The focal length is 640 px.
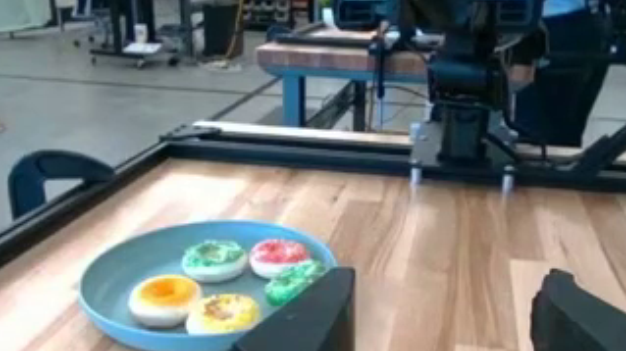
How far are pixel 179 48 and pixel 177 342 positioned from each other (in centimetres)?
548.1

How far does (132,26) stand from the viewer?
18.032 feet

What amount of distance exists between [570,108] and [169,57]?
14.303 feet

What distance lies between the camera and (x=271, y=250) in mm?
534

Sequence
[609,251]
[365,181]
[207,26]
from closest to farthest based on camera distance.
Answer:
1. [609,251]
2. [365,181]
3. [207,26]

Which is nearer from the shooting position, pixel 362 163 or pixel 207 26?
pixel 362 163

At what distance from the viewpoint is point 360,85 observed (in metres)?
2.225

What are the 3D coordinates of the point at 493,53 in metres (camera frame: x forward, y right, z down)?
(0.685, 0.200, -0.134)

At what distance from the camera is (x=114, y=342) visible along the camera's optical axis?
443mm

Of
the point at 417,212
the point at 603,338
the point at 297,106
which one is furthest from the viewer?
the point at 297,106

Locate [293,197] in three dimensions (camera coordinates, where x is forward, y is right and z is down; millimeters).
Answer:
(705, -19, 24)

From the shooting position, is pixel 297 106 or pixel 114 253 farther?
pixel 297 106

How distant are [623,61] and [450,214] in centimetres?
147.0

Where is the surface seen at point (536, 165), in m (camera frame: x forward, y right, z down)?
(0.743, 0.271, -0.012)

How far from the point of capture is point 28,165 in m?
0.682

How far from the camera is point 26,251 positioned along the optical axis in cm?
58.0

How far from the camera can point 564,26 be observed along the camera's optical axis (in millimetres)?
1773

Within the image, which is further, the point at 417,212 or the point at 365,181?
the point at 365,181

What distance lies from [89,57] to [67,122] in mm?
1633

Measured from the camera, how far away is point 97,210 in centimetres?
67.2

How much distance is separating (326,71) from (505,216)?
1.437m

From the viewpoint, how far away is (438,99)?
0.740 meters

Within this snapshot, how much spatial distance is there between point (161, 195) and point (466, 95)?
35.8 centimetres
